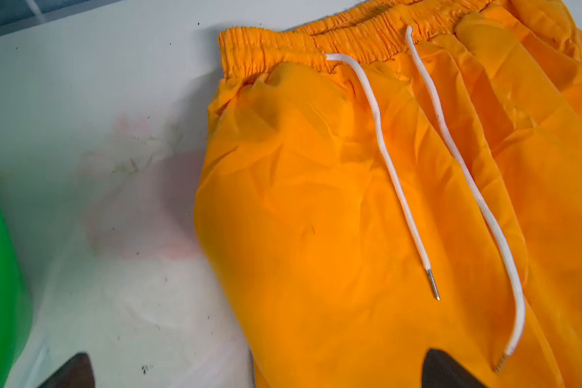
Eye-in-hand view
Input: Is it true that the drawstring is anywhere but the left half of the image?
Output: yes
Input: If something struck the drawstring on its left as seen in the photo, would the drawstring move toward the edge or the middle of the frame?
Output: the edge
